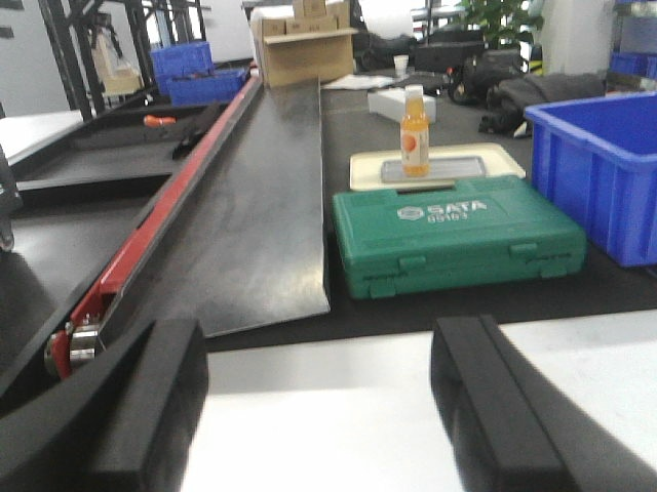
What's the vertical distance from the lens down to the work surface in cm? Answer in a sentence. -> The lens's height over the work surface is 48.2 cm.
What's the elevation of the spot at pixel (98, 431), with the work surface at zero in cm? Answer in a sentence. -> The spot at pixel (98, 431) is 41.7 cm above the work surface.
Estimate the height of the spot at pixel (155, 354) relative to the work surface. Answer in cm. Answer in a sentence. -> The spot at pixel (155, 354) is 41.3 cm above the work surface.
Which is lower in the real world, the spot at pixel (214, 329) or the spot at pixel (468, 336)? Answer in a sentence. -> The one that's lower is the spot at pixel (214, 329).
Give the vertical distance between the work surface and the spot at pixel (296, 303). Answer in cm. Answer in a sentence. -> The spot at pixel (296, 303) is 7.8 cm above the work surface.
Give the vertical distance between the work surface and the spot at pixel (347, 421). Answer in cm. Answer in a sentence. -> Relative to the work surface, the height of the spot at pixel (347, 421) is 0.0 cm.
